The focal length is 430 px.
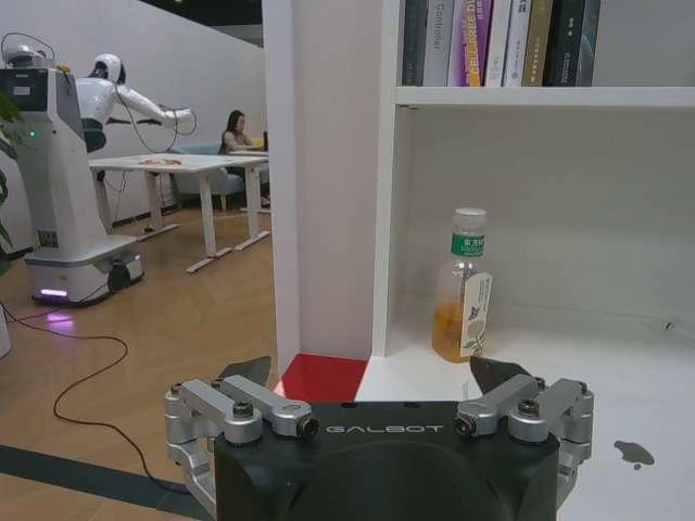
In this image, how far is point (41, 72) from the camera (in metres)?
2.13

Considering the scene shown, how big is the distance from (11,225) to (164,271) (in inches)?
50.00

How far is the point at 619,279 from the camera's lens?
2.307 ft

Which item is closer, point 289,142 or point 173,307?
point 289,142

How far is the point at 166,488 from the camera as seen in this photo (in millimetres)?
1268

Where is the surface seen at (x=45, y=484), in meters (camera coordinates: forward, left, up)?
(1.277, 0.924, -0.665)

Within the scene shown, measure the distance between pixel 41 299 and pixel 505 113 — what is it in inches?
108.72

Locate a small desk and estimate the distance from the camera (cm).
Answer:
(179, 165), 302.8 cm

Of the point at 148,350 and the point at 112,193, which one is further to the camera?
the point at 112,193

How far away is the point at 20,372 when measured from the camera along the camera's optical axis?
1830mm

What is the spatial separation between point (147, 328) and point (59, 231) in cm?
75.9

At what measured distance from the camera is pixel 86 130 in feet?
8.09

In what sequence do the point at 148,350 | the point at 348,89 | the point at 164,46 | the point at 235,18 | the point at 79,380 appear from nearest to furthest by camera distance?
the point at 348,89
the point at 79,380
the point at 148,350
the point at 164,46
the point at 235,18

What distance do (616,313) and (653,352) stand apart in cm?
12.5

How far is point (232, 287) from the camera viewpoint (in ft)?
9.18

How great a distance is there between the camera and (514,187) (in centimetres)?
69.8

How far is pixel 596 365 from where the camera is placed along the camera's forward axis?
572 millimetres

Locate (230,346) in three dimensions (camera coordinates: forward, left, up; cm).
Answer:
(207.1, 58.1, -39.8)
